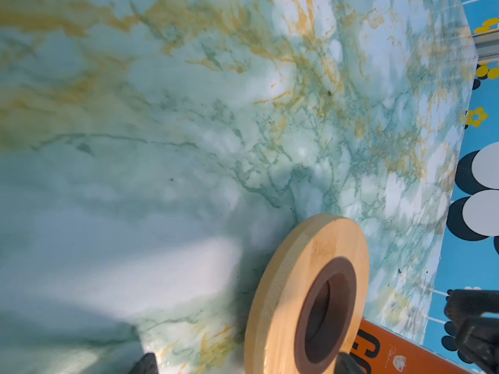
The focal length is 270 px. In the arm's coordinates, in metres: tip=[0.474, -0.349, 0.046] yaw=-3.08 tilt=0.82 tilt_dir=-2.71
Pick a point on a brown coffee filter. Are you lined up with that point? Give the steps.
Brown coffee filter: pixel (309, 302)
Going straight down, the gripper lands at: (193, 330)
Gap right in the picture ≈ 0.043 m
Gap up in the picture ≈ 0.006 m
Picture right, in the arm's axes = (cos(yaw), sin(yaw)) = (cos(-3.08), sin(-3.08)) = (-0.998, -0.062)
Picture up, in the arm's axes = (-sin(yaw), cos(yaw)) = (0.062, -0.998)
Move = gap right × picture right + gap up × picture up = 0.043 × (-0.998, -0.062) + 0.006 × (0.062, -0.998) = (-0.043, -0.009) m
Target = tip + move = (0.474, -0.349) + (-0.043, -0.009) = (0.431, -0.358) m
Length of the move = √((-0.043)² + (-0.009)²) = 0.044 m
Lined up (within 0.02 m)? 0.044 ≥ 0.02, so no
